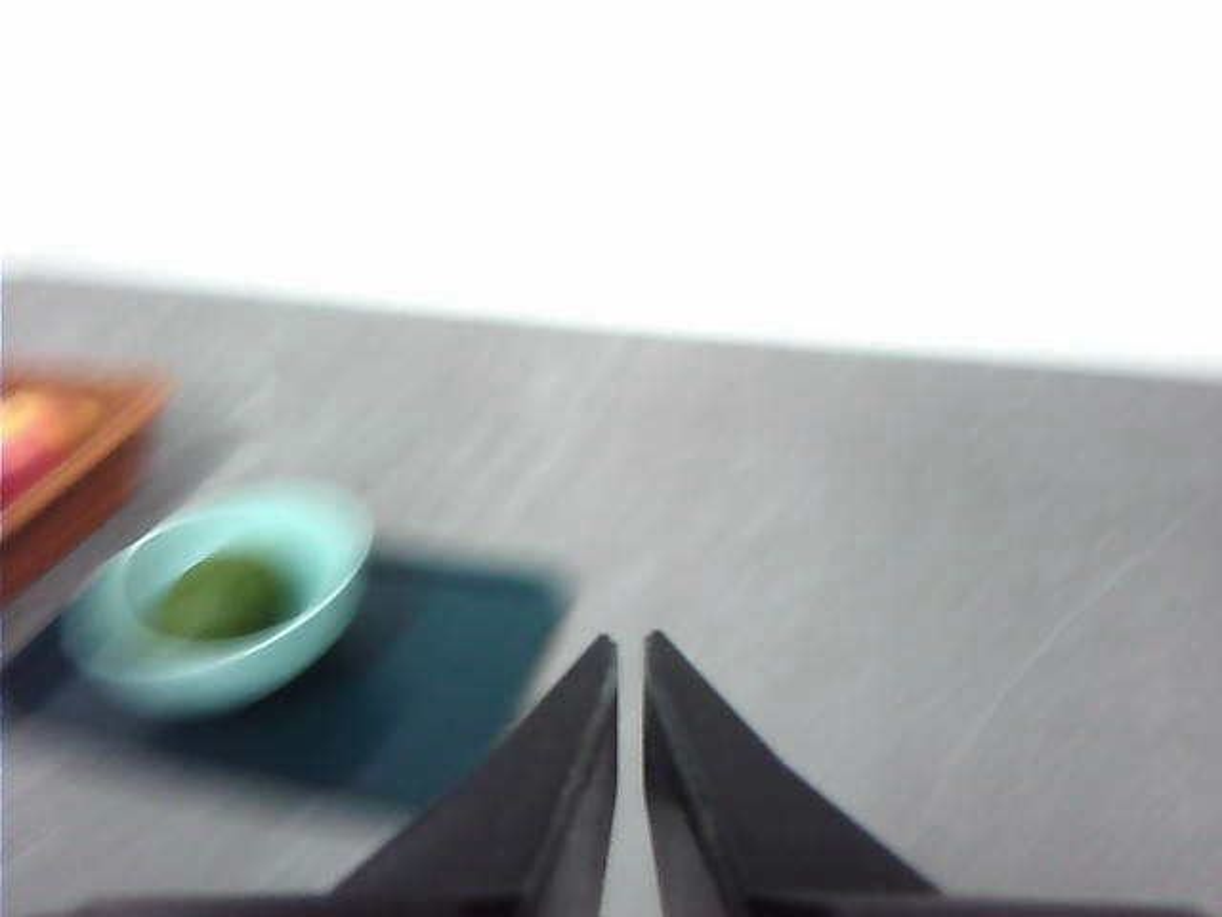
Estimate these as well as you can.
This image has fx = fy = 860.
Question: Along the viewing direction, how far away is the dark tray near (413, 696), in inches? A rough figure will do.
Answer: About 17 in.

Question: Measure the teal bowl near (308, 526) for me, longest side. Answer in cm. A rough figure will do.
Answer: Probably 17 cm.

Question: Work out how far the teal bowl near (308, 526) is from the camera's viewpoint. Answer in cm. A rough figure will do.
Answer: Estimated at 47 cm.

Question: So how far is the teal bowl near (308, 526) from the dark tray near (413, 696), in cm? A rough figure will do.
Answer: roughly 11 cm

